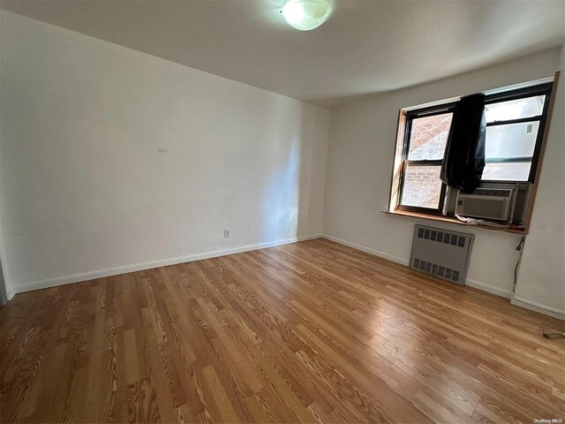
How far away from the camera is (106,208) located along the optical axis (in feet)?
7.84

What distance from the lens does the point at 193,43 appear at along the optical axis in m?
2.18

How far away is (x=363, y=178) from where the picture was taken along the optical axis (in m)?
3.71

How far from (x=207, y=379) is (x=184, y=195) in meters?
2.16

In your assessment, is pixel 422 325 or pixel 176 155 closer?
pixel 422 325

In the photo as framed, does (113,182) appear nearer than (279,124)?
Yes

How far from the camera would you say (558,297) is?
2027 millimetres

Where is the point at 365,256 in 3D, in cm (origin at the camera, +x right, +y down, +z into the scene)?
(135, 72, 350)

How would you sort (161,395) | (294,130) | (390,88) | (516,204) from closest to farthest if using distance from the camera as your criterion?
(161,395) < (516,204) < (390,88) < (294,130)

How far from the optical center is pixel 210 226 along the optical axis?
313 cm

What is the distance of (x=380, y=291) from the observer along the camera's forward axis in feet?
7.94

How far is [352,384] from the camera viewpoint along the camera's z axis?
129 centimetres

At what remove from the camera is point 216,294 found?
7.26 feet

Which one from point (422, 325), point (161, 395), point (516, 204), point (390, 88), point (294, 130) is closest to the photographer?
point (161, 395)

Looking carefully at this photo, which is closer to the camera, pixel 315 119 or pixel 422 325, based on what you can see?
pixel 422 325

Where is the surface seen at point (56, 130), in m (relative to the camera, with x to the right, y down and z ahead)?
(-2.19, -0.79, 2.08)

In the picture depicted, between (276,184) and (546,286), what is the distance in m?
3.33

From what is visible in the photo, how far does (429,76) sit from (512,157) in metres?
1.32

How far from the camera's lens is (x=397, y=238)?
328 cm

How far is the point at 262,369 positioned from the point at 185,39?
9.55 ft

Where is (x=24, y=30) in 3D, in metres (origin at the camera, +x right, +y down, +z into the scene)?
(-2.28, -1.60, 1.90)

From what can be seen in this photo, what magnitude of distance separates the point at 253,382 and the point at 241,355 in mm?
219

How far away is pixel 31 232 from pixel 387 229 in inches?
169
